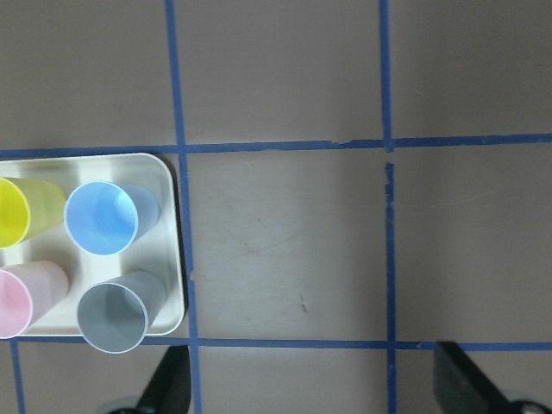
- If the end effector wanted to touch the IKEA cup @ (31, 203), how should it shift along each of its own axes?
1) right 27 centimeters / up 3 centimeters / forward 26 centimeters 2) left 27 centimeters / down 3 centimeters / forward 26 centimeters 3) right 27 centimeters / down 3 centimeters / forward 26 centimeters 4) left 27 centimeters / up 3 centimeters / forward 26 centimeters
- 4) left 27 centimeters / up 3 centimeters / forward 26 centimeters
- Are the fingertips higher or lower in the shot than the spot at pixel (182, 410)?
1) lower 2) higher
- 2) higher
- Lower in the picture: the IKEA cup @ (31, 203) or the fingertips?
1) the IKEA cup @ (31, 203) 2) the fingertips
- 2) the fingertips
